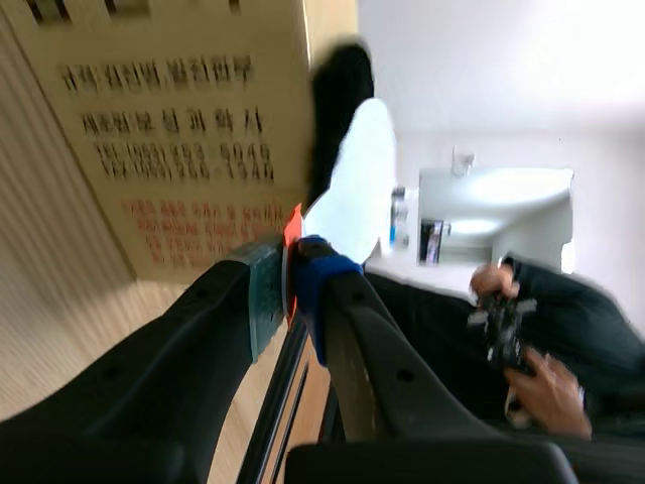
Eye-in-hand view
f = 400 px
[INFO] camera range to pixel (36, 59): 0.13 m
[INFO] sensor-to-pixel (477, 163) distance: 2.42 m
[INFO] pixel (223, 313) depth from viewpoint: 0.08 m
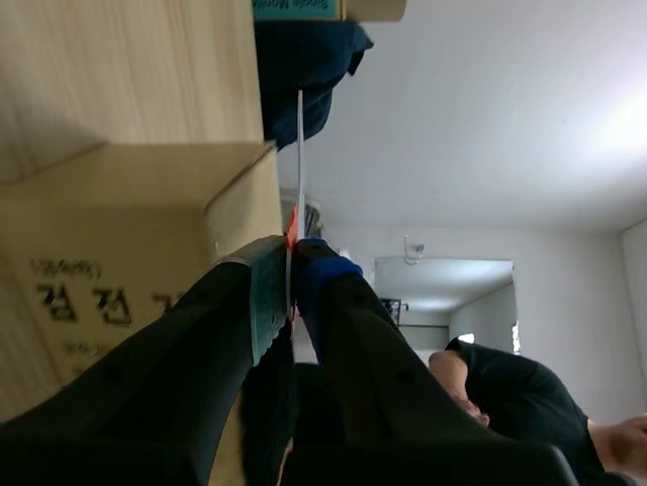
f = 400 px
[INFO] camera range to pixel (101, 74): 0.23 m
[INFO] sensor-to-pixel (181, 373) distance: 0.07 m
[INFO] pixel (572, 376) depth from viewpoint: 2.27 m
